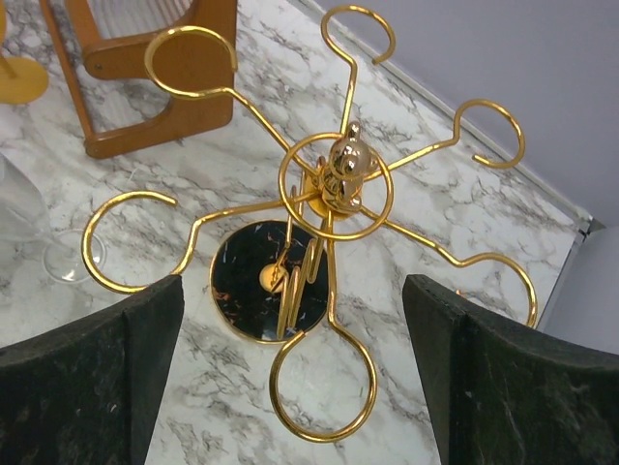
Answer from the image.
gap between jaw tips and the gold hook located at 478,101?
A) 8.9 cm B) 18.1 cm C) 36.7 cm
B) 18.1 cm
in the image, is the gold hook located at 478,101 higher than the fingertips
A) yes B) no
A) yes
